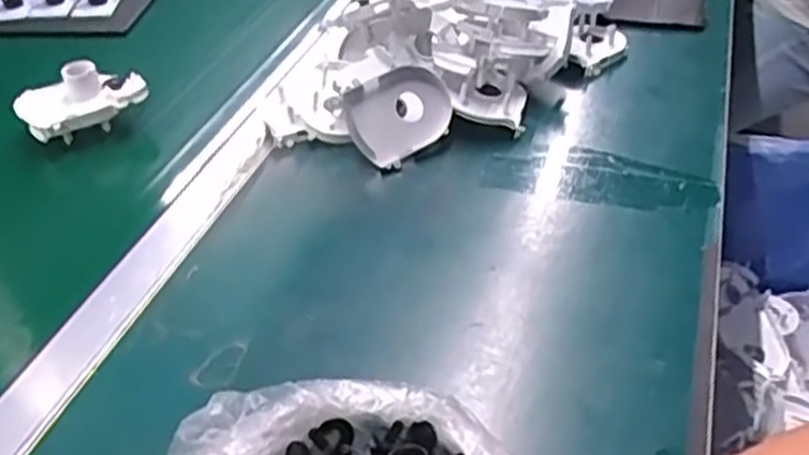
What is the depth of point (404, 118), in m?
0.650
